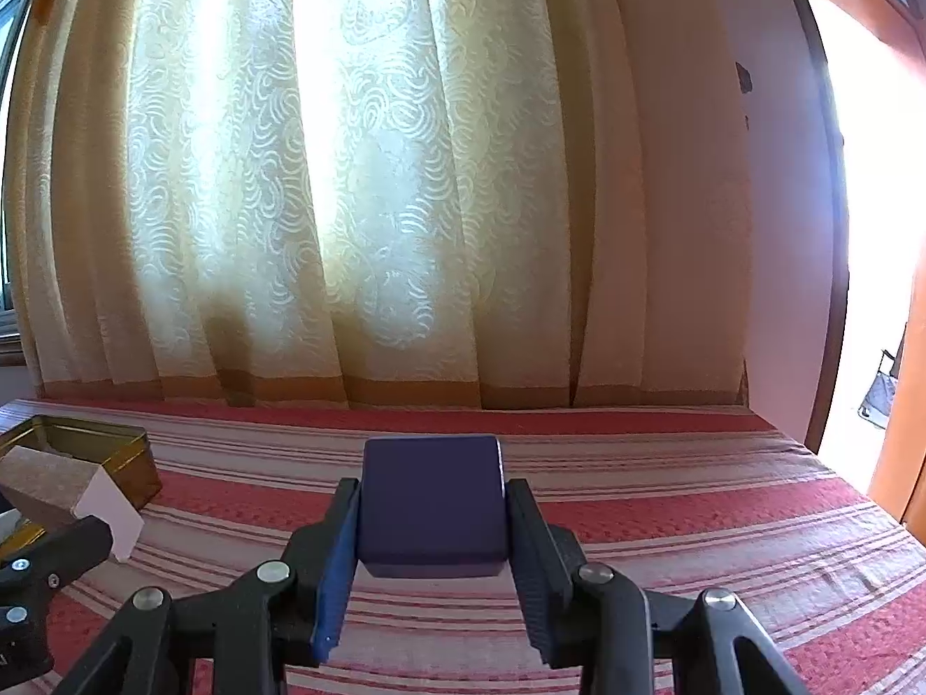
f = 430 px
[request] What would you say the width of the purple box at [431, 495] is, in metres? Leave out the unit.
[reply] 0.038
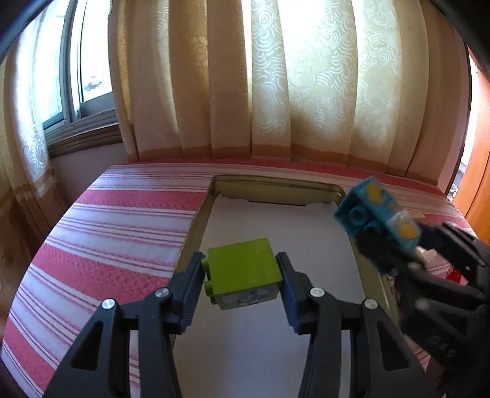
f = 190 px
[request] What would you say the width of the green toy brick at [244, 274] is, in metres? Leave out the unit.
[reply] 0.041
